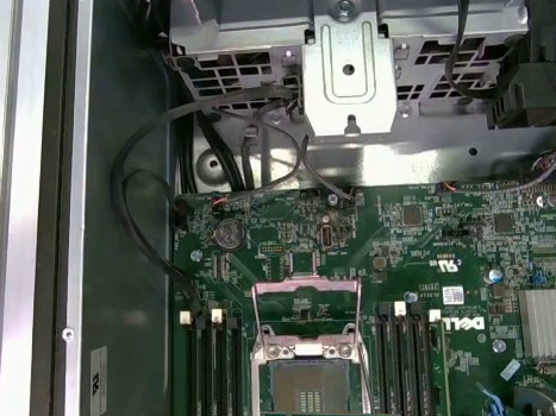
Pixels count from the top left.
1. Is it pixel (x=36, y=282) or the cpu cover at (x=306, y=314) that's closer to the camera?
pixel (x=36, y=282)
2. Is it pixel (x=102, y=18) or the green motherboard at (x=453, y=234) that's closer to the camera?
pixel (x=102, y=18)
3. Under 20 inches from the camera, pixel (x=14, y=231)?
Yes
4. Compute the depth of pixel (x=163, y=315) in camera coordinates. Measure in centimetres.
30.6
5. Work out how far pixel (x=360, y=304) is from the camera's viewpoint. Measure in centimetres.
30.6
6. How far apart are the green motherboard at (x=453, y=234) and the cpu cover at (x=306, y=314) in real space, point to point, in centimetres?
10.9
